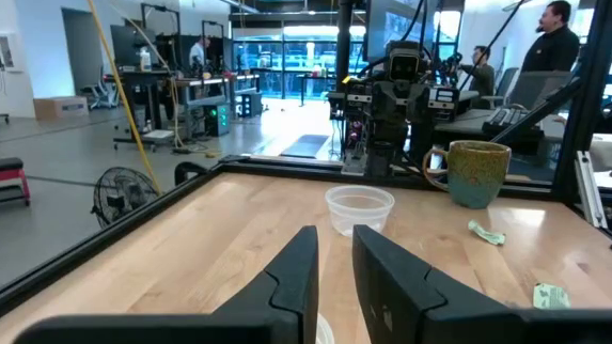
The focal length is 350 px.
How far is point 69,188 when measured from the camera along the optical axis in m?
3.337

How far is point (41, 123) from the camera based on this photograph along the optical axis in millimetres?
5782

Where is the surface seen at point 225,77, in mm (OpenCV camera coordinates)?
(-1232, -1449, 5290)

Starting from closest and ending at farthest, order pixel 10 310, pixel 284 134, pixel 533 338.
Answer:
1. pixel 533 338
2. pixel 10 310
3. pixel 284 134

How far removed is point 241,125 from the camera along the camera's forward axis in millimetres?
5464

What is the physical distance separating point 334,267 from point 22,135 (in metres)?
6.485

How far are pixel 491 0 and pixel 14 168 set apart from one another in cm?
552.7

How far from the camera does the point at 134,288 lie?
0.393 meters

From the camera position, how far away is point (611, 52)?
2.004ft

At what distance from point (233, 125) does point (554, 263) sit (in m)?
5.321

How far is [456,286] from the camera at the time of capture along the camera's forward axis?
0.218 feet

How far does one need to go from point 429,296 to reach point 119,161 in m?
4.721

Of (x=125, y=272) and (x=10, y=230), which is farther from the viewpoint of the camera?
(x=10, y=230)

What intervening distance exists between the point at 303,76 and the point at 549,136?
4.748 meters

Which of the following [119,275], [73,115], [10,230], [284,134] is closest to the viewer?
[119,275]

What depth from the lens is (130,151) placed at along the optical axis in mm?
4705

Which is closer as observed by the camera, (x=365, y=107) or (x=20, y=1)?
(x=365, y=107)

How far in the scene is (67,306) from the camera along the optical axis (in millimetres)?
362

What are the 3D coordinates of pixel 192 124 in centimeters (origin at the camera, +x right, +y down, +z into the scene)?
(-168.7, -70.6, 511.6)

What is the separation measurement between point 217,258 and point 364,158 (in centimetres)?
49.2

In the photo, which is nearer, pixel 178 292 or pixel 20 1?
pixel 178 292

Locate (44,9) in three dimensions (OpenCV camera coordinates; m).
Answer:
(-4.280, -2.663, 5.546)

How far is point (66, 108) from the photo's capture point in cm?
596.9
